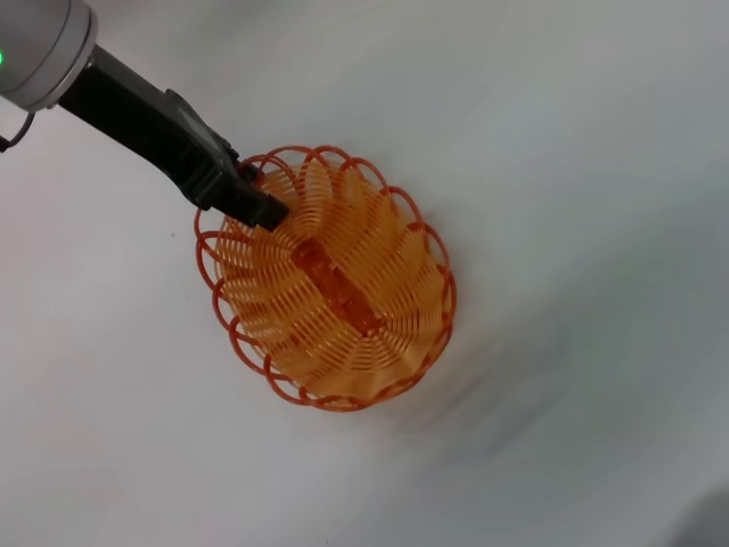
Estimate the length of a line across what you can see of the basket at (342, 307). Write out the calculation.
Real span ≈ 11.9 cm
Edges: (224, 326), (427, 224)
Apparent span = √((427 - 224)² + (326 - 224)²) = 227 px
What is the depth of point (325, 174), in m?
0.344
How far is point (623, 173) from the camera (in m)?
0.350
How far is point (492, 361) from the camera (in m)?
0.348
